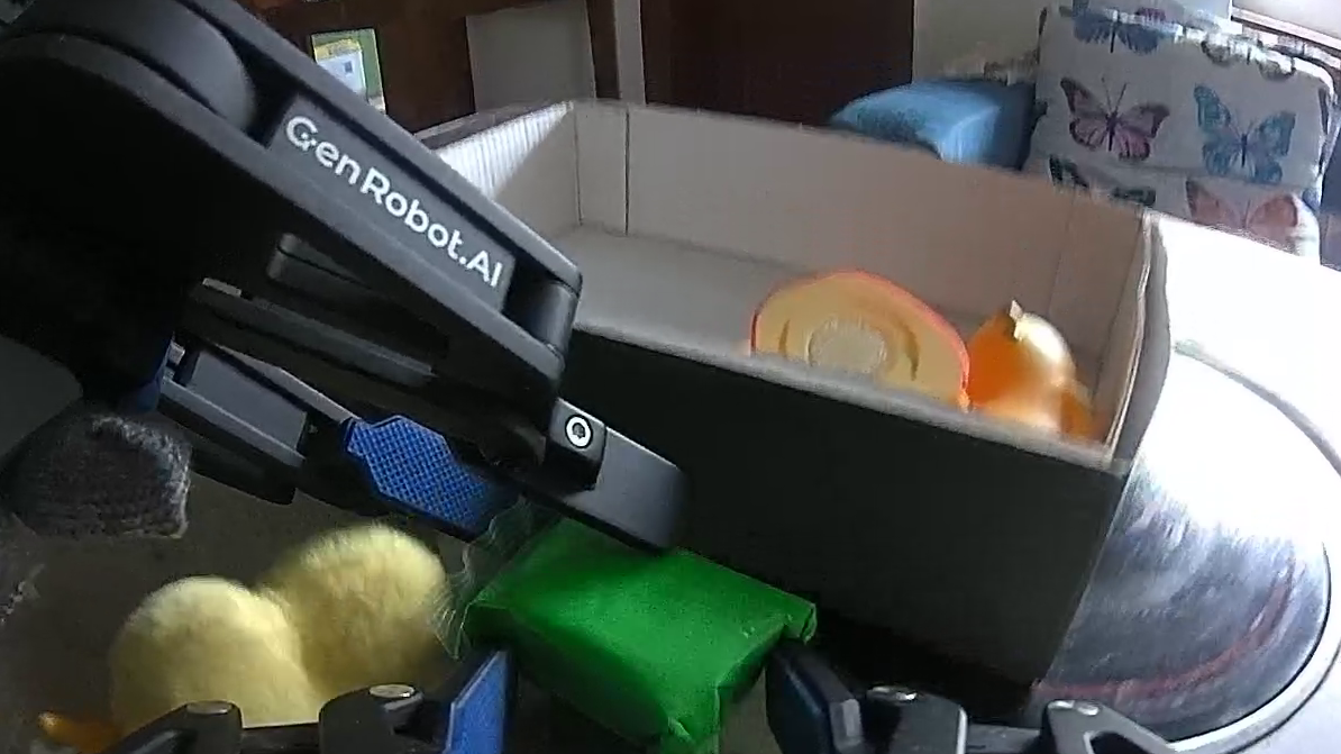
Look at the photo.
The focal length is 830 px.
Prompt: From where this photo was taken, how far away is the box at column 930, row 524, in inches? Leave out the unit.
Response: 7

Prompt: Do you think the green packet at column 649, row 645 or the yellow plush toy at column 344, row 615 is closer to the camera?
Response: green packet

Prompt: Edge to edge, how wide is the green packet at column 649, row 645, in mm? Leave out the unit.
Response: 35

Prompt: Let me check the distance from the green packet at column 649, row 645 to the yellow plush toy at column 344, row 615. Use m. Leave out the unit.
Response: 0.07

